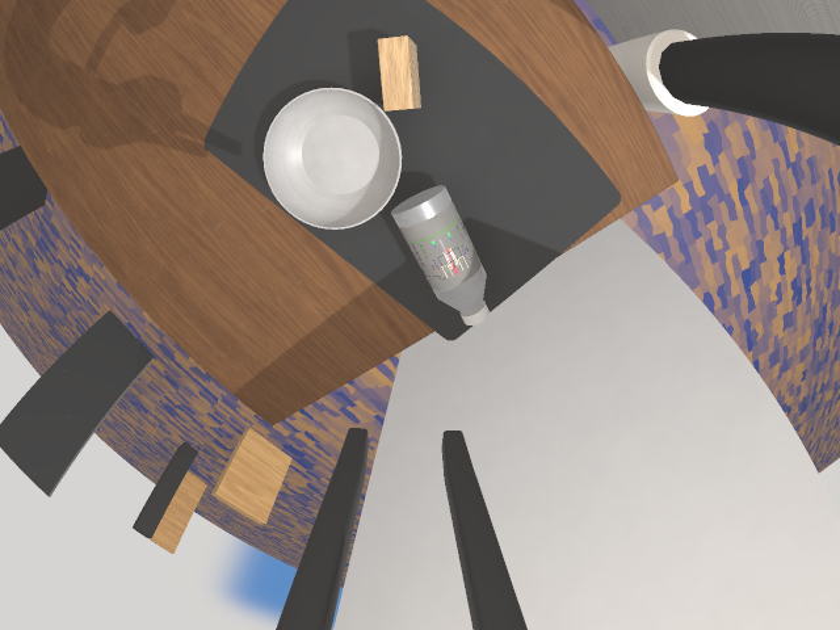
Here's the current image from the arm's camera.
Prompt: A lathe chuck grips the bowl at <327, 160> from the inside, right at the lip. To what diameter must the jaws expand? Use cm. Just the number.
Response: 13.6

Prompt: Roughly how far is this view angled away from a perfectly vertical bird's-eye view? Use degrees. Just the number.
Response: 34

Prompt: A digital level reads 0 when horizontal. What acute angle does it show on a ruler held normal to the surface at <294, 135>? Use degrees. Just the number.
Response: 52

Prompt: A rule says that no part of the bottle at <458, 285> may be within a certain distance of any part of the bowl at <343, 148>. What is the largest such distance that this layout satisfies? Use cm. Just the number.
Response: 0.9

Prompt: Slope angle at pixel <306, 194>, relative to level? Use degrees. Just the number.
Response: 41

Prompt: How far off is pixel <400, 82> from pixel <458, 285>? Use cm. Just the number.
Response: 19.2

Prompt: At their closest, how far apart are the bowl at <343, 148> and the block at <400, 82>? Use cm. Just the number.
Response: 0.4

